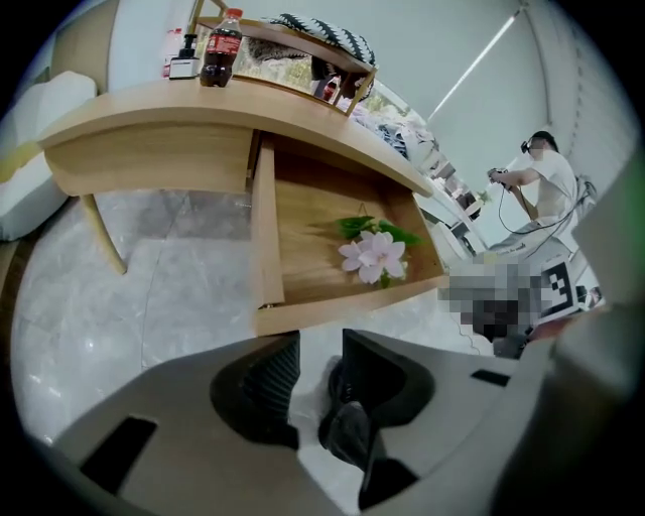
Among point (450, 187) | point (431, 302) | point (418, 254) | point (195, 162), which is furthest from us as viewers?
point (450, 187)

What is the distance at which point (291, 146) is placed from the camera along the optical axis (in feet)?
0.85

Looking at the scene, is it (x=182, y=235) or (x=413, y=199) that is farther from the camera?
(x=182, y=235)

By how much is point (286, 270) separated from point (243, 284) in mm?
347

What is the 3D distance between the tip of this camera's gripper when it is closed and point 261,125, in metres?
0.21

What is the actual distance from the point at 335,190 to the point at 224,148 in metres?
0.21

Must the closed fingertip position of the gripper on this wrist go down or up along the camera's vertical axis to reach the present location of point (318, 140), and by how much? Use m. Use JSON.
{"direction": "up", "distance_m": 0.194}

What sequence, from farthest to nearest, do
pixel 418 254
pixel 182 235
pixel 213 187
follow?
1. pixel 182 235
2. pixel 418 254
3. pixel 213 187

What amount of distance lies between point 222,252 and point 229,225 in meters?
0.12

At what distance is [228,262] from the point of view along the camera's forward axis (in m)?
0.46

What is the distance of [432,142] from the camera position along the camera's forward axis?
846 mm

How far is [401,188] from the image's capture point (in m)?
0.34

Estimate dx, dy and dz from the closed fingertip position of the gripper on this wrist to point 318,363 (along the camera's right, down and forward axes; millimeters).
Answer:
(-15, 277, 312)

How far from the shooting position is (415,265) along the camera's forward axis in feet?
1.02

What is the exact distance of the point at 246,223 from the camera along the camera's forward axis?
22.26 inches

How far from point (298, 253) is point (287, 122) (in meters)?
0.16

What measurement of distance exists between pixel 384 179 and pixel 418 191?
0.14 meters

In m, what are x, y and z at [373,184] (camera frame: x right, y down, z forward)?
(0.143, -0.201, 0.383)

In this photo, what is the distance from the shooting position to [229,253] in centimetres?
47.9

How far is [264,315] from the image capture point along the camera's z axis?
0.10 m

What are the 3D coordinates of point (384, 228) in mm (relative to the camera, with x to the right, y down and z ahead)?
(111, -52, 253)

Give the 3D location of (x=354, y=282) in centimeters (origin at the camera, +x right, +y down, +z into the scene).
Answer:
(4.9, 3.7, 22.1)

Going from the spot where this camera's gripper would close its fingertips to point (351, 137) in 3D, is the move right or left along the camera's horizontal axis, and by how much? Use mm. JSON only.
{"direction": "right", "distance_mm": 43}

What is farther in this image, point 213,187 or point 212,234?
point 212,234

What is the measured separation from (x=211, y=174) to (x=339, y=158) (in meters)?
0.26

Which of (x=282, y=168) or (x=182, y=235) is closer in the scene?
(x=282, y=168)

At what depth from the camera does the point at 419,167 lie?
3.379 feet
